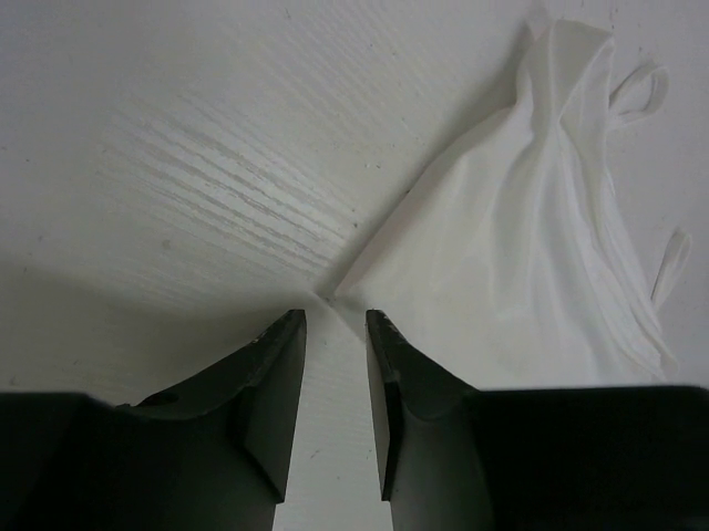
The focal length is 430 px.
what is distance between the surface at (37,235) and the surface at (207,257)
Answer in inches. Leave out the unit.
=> 1.7
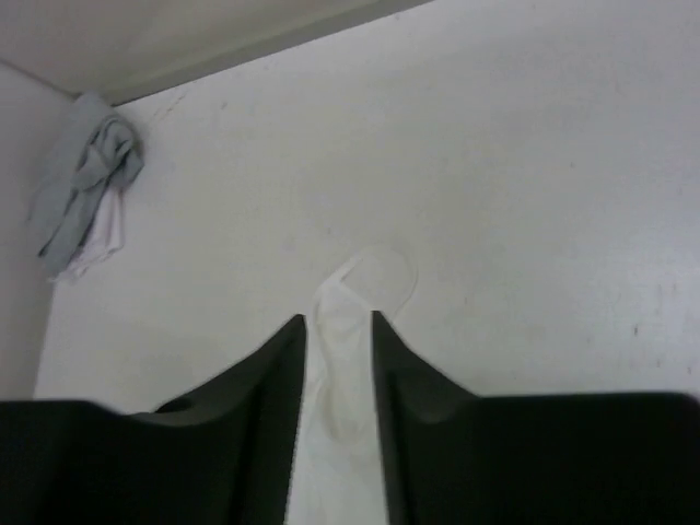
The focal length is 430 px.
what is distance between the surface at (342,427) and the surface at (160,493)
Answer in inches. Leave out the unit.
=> 11.9
